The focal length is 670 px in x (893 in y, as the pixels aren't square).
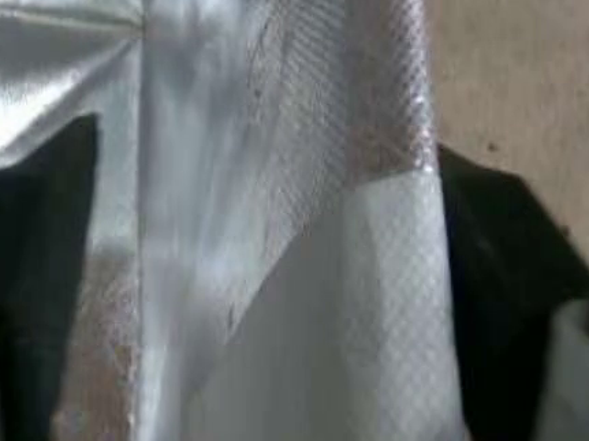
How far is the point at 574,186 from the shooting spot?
482 mm

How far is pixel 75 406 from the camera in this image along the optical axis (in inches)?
12.68

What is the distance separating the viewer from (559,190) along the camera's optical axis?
47.7cm

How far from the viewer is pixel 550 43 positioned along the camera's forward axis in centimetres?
53.0

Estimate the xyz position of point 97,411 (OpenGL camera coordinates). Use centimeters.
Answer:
(-9.9, -7.2, -32.7)

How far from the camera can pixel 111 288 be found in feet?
1.136

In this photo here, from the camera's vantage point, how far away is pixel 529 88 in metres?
0.506

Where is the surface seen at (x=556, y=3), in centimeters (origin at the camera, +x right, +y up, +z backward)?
(20.2, 12.9, -55.0)

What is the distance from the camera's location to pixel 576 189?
48.1cm

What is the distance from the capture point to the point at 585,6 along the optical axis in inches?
22.00

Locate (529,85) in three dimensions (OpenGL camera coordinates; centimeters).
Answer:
(16.6, 7.4, -50.7)

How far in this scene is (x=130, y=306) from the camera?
1.135ft
